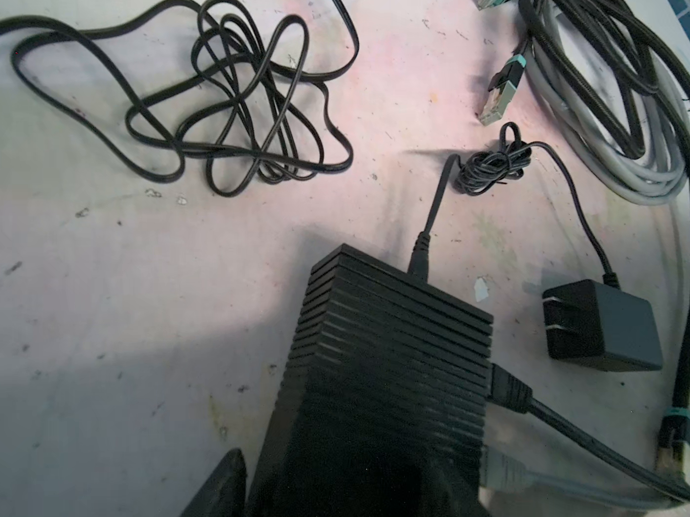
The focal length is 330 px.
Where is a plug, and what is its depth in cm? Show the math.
Pixel: (503, 86)
Edges: (483, 125), (518, 54)
Span in the image = sqrt((518 - 483)**2 + (125 - 54)**2) = 79 px
Actual span ~ 4.5 cm
Distance = focal length * actual span / span in the image = 330 * 4.5 / 79 = 18.8 cm
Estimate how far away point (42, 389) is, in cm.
9.0
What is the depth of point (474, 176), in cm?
17.1
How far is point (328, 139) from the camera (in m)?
0.15
